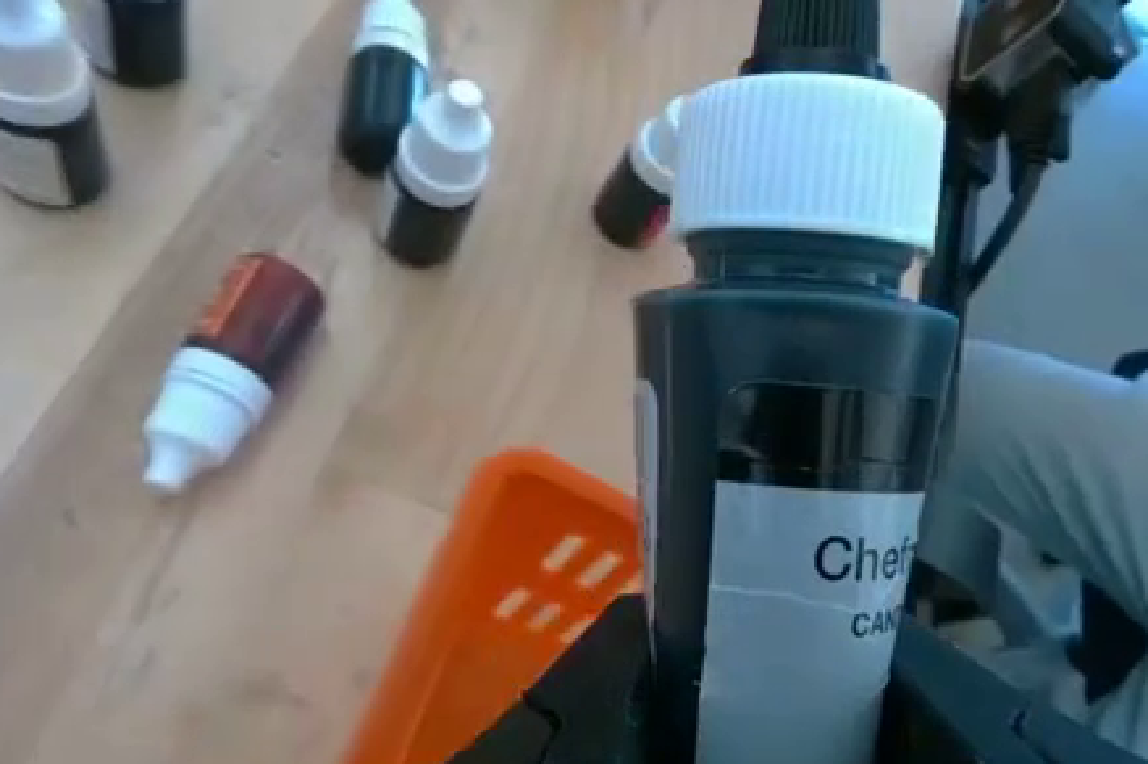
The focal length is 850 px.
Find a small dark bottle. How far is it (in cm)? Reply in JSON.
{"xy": [429, 200], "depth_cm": 17.6}
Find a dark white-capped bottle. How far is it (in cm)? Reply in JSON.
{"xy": [19, 56], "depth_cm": 13.5}
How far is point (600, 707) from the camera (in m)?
0.074
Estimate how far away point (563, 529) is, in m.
0.142
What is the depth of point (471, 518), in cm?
13.4
